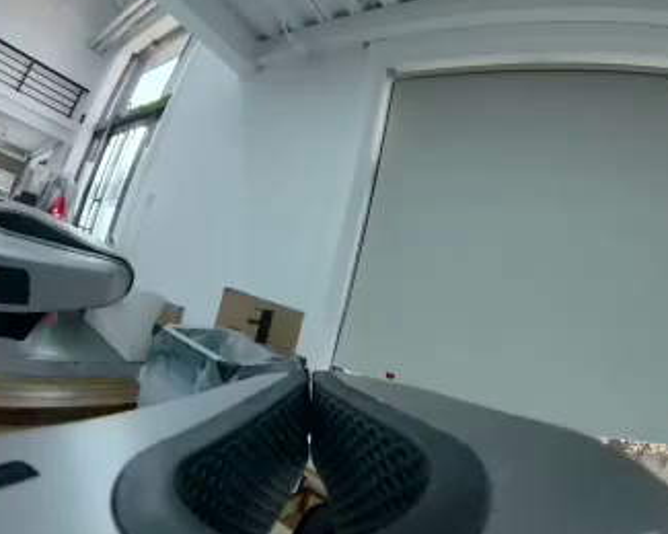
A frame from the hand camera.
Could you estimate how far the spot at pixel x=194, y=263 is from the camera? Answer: Relative to the camera, the spot at pixel x=194, y=263 sits at a depth of 2.26m.
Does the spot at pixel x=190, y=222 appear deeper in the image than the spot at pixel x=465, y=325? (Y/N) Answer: Y
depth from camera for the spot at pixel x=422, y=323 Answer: The spot at pixel x=422, y=323 lies at roughly 1.68m from the camera.
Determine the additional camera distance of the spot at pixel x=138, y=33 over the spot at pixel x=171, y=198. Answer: With the spot at pixel x=171, y=198 set to zero depth, the spot at pixel x=138, y=33 sits at 1.83m.
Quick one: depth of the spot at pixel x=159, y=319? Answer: The z-distance from the camera to the spot at pixel x=159, y=319 is 2.32m.
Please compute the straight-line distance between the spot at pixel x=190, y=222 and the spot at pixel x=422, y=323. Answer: The distance from the spot at pixel x=190, y=222 to the spot at pixel x=422, y=323 is 1.91m.
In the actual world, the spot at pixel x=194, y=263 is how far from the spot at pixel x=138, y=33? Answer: A string stretched from the spot at pixel x=194, y=263 to the spot at pixel x=138, y=33 would measure 5.77m.
